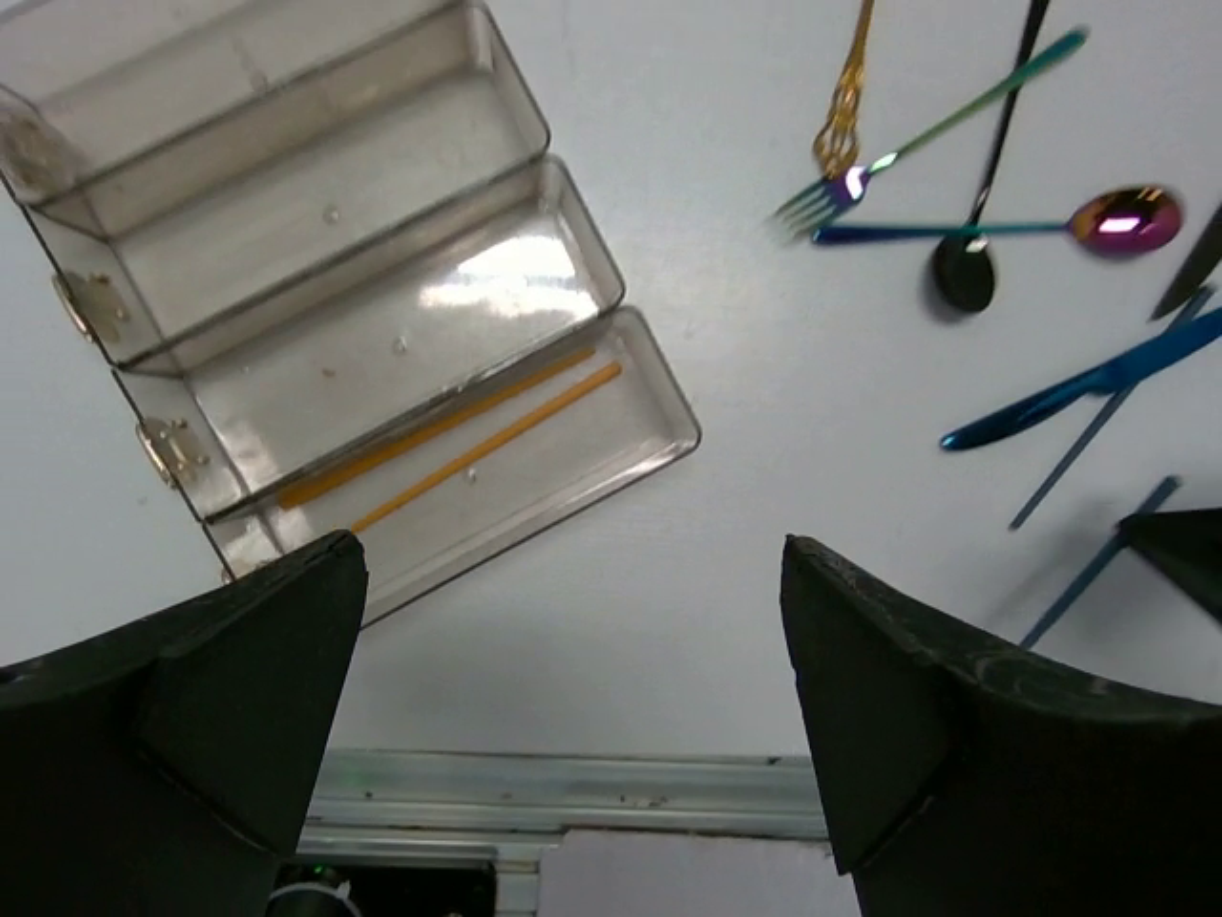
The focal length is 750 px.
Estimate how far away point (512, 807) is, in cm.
43.7
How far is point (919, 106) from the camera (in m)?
0.42
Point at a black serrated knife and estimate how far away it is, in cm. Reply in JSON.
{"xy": [1203, 258], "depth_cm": 44.3}
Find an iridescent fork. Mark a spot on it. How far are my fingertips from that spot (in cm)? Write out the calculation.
Where the fingertips would meet: at (569, 550), depth ≈ 14.9 cm
Iridescent fork: at (816, 205), depth ≈ 42.2 cm
Ahead = object depth − fingertip depth = 42.2 − 14.9 = 27.3 cm
Right of the fingertips ≈ 12.9 cm
Down from the fingertips ≈ -16.4 cm
Straight-line distance = √(ahead² + right² + down²) = √(27.3² + 12.9² + (-16.4)²) = 34.4 cm
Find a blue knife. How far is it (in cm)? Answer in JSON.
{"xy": [1169, 348], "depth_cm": 44.3}
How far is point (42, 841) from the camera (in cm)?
6.6
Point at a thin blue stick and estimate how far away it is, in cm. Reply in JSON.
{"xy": [1169, 486], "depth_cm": 45.0}
